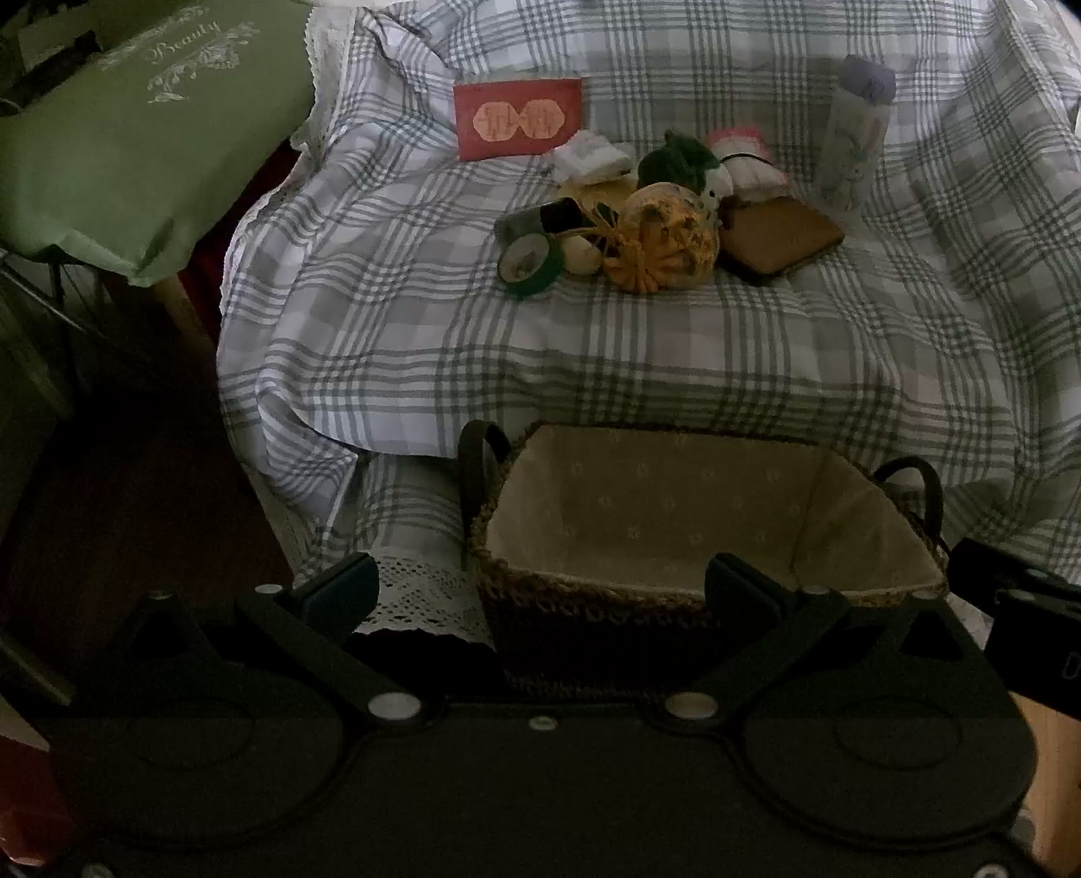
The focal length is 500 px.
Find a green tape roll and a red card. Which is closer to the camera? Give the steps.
Green tape roll: pixel (531, 263), depth ≈ 33.9 cm
Red card: pixel (512, 117), depth ≈ 46.3 cm
Compare the depths: 33.9 < 46.3
Answer: green tape roll
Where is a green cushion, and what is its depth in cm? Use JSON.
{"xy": [200, 129], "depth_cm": 29.5}
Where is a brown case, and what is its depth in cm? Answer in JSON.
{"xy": [767, 239], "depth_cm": 36.9}
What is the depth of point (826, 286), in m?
0.355
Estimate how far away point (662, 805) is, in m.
0.043
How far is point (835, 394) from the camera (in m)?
0.304
